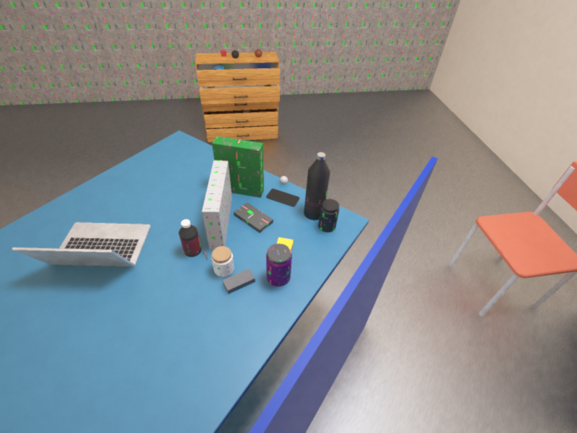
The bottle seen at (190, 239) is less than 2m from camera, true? Yes.
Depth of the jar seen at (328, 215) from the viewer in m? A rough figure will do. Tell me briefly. Its depth is about 1.3m.
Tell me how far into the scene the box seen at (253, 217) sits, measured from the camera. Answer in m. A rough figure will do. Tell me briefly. 1.4m from the camera.
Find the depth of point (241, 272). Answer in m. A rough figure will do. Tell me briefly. Its depth is about 1.2m.
